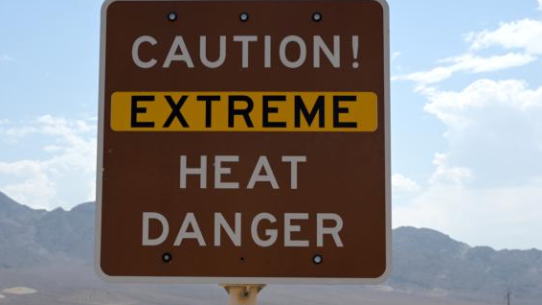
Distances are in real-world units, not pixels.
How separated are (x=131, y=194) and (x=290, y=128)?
2.00 feet

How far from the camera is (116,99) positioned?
118 inches

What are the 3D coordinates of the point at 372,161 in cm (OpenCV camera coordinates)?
(36, 3, 293)

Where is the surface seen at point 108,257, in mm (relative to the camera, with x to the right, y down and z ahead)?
(-576, 372, 2895)

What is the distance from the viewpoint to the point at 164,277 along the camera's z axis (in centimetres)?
289

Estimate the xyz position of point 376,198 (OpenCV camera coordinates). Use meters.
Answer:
(0.37, 0.16, 2.92)

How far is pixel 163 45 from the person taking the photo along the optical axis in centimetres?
303

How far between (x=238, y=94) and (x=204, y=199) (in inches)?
16.0

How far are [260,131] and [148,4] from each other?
0.66 metres

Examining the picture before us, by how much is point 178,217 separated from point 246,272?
12.1 inches

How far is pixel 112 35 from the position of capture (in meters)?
3.05

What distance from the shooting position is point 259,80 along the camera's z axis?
2.98 meters

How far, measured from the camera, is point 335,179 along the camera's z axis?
2907mm

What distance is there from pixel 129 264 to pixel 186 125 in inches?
21.0

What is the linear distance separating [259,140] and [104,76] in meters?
0.62

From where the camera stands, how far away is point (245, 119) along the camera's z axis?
2943 mm

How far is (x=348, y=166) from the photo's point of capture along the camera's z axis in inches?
115

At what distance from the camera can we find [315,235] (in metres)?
2.88
